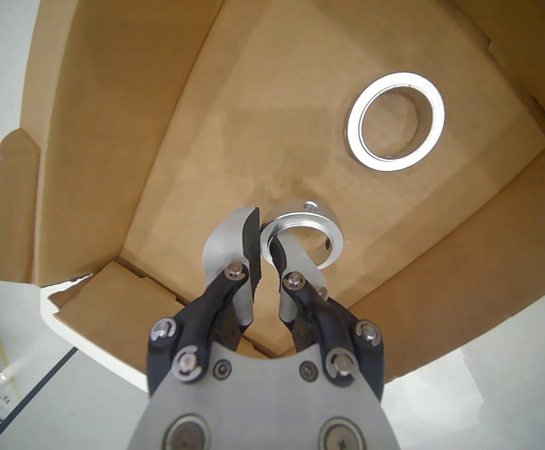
Is pixel (468, 337) further back in the scene than pixel (248, 336)?
Options: Yes | No

No

Give me the range from the camera to pixel (209, 417).
Options: 4.9 centimetres | 20.3 centimetres | 9.9 centimetres

4.9 centimetres

What's the camera depth reading for pixel (53, 90)?
Options: 16.4 centimetres | 8.0 centimetres

8.0 centimetres

i need the depth for pixel (442, 419)
Options: 39.2 centimetres | 24.3 centimetres

24.3 centimetres

How far apart, point to point, are pixel (442, 419) and pixel (129, 115)?
Options: 47.6 centimetres | 22.8 centimetres

47.6 centimetres

How far is pixel (78, 188) from where the picture was taken?
Options: 7.2 centimetres | 4.2 centimetres | 12.1 centimetres | 20.5 centimetres

12.1 centimetres

In three-dimensional space, how far apart are pixel (78, 188) and pixel (248, 336)?
Options: 35.0 centimetres | 62.6 centimetres | 112.0 centimetres | 19.6 centimetres

19.6 centimetres

